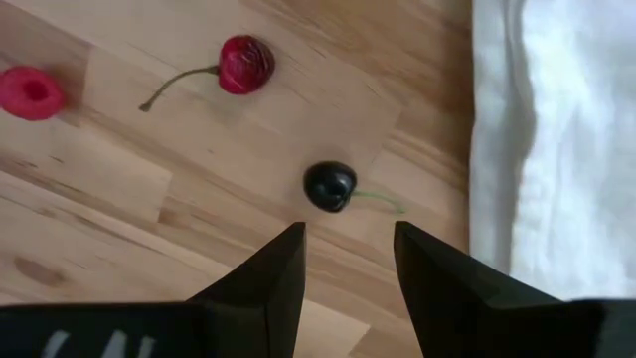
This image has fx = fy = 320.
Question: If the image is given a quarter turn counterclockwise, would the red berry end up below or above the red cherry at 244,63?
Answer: below

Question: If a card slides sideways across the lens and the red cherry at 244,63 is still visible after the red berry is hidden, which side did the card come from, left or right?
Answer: left

